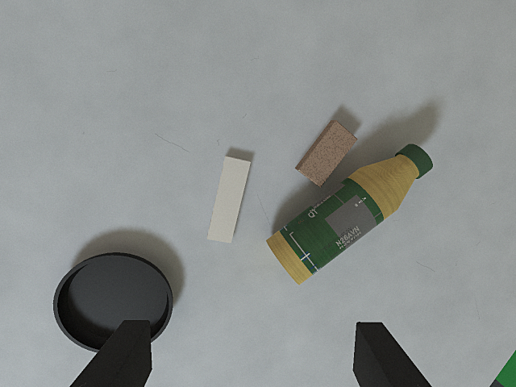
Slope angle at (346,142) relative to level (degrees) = 0
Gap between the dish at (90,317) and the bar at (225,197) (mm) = 50
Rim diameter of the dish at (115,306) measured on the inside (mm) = 92
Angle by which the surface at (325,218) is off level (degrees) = 47
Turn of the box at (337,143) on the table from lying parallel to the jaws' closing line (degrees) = 54
